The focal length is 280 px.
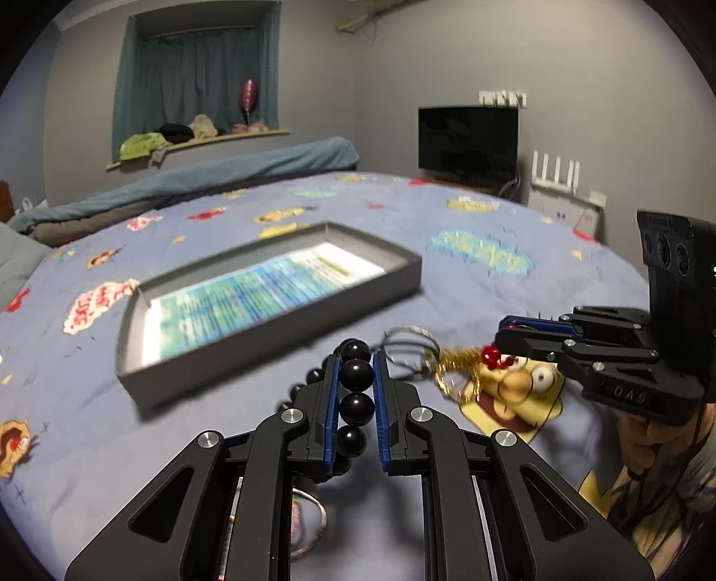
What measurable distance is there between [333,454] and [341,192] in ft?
2.621

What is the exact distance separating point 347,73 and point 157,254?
103.45 inches

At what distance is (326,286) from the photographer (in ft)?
0.996

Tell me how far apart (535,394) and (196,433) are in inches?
9.72

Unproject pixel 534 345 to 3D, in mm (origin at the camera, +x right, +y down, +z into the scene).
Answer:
(104, 29, 138)

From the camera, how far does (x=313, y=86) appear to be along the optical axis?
1.952 m

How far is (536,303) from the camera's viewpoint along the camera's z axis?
26.0cm

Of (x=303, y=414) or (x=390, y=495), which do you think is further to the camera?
(x=390, y=495)

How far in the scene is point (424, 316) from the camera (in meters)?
0.245

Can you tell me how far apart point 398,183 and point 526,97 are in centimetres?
108.7

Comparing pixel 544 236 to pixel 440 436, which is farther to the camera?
pixel 544 236

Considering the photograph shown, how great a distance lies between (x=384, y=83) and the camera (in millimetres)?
1834

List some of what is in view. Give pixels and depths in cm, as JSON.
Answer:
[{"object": "router", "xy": [555, 172], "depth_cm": 106.0}]

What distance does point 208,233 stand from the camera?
1.727ft

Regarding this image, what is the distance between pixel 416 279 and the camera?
0.276m

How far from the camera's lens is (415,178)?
75.56 inches

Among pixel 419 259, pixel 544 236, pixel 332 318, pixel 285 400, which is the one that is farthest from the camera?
pixel 544 236

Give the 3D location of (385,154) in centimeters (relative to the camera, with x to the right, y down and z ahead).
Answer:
(22.9, -119.1, 210.7)
